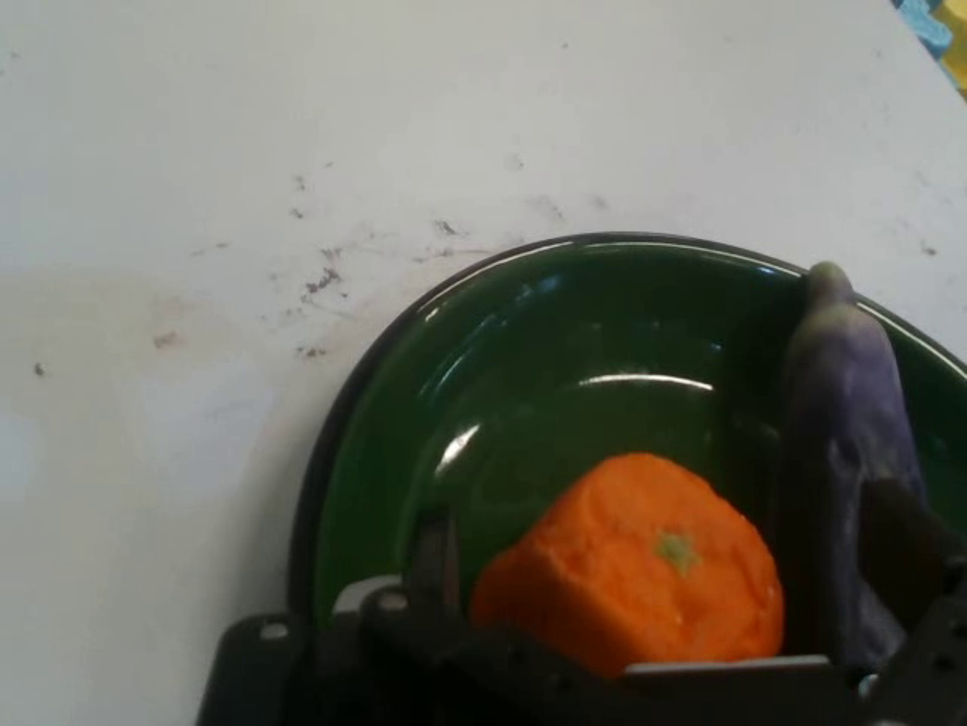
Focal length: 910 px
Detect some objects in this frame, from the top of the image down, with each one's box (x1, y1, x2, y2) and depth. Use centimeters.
1. green bowl: [290, 234, 967, 623]; 25.5 cm
2. purple toy eggplant: [769, 262, 926, 670]; 23.3 cm
3. orange toy vegetable: [470, 454, 783, 676]; 18.0 cm

